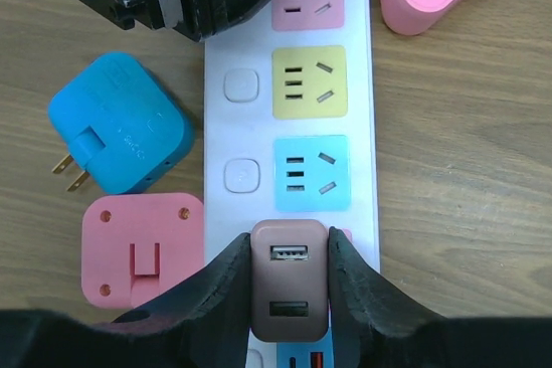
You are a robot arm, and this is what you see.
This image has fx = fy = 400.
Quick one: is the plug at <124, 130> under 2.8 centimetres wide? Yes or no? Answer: no
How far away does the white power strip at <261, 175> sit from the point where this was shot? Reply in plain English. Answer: In camera coordinates, the white power strip at <261, 175> has a depth of 17.0 centimetres.
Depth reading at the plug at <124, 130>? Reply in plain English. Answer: The camera depth at the plug at <124, 130> is 18.6 centimetres.
